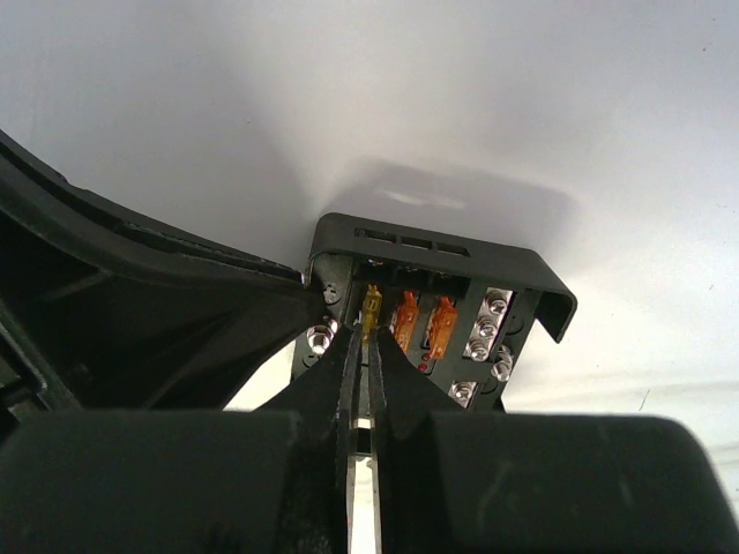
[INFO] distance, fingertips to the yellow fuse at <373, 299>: 13 millimeters
